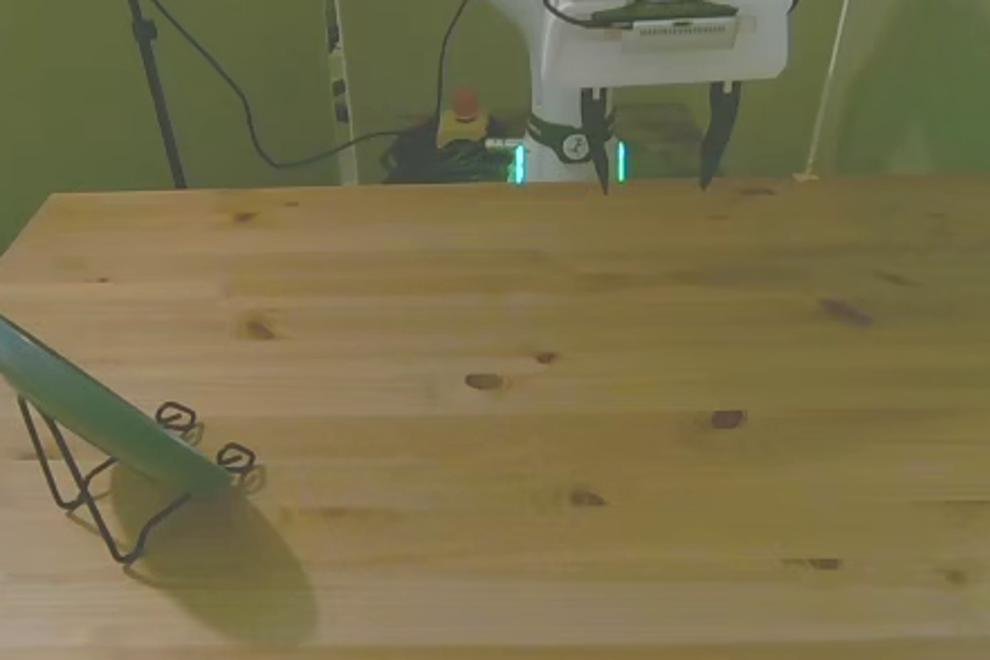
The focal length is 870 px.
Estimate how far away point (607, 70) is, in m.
0.705
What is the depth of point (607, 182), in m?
0.759
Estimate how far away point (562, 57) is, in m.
0.701
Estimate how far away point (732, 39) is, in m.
0.690
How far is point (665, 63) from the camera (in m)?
0.701
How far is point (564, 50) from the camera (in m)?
0.698
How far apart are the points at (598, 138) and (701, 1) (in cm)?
13.5
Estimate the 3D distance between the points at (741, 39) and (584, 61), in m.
0.124
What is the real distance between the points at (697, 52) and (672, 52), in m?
0.020
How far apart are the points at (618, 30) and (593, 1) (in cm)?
3.5
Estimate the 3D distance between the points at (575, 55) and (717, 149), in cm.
15.1
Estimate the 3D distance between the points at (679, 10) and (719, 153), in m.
0.138
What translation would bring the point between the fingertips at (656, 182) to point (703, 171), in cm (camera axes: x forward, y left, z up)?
-0.4, -4.0, 0.9
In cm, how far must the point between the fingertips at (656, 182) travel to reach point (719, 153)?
5.9
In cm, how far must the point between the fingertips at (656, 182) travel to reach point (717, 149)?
5.9
